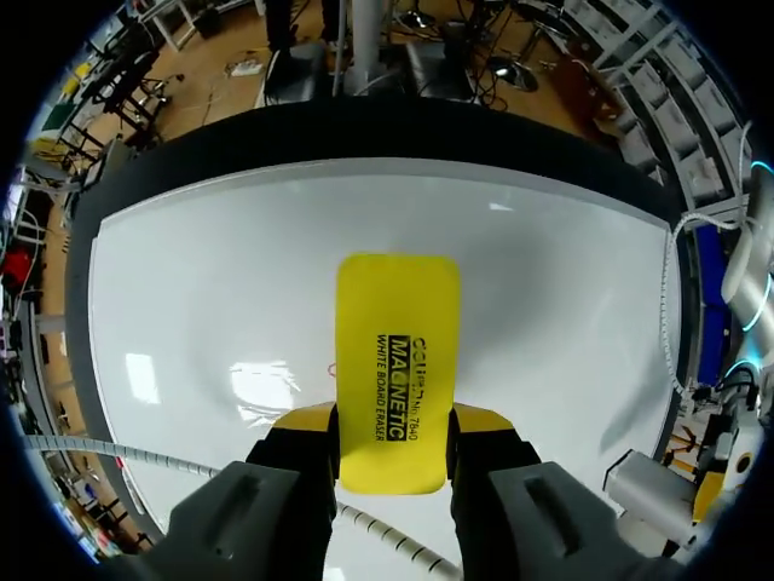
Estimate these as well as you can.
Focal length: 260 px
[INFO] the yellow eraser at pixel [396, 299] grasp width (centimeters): 4.3
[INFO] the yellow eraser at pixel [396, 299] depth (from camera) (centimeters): 9.0
